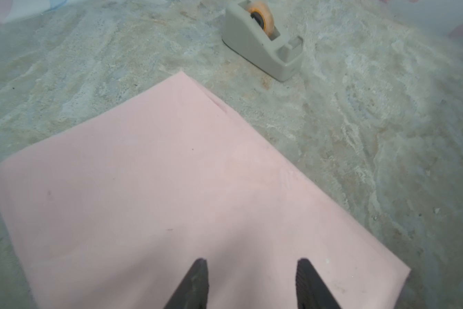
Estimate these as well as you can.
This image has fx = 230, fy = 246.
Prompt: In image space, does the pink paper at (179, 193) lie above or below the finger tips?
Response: Above

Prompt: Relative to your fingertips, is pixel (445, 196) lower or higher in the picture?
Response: Higher

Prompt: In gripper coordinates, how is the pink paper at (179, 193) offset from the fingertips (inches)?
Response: Left by 2.1 inches, then down by 0.9 inches, then forward by 2.9 inches

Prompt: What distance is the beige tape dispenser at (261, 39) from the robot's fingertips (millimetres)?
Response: 271 millimetres

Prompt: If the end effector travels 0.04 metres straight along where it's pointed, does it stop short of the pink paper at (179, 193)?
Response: Yes

